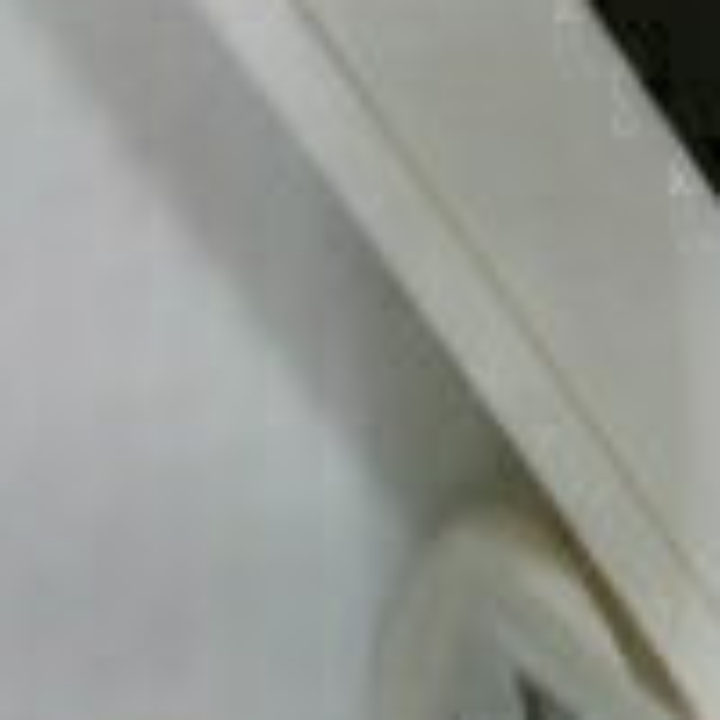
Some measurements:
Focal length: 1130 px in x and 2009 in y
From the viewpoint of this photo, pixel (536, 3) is 0.127 m away.
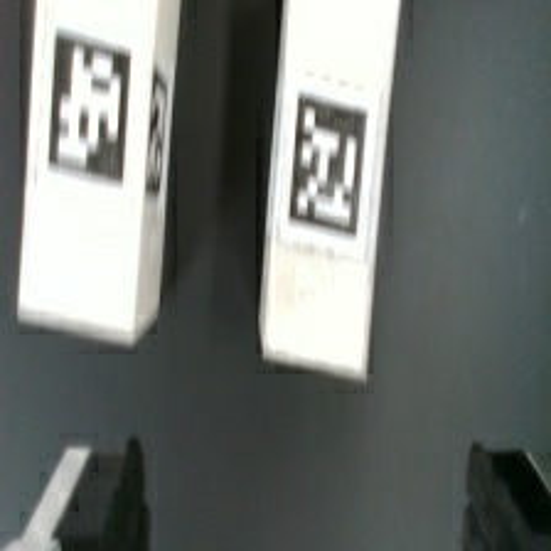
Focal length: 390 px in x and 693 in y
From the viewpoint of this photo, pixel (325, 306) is 0.109 m away.
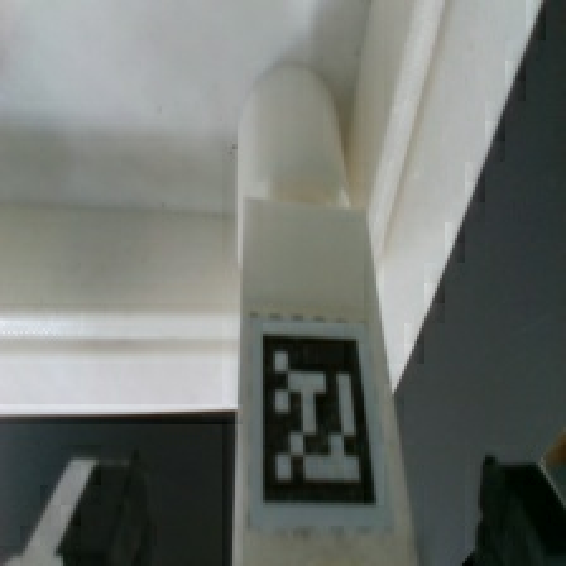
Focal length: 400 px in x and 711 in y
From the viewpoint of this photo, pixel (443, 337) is 0.192 m away.
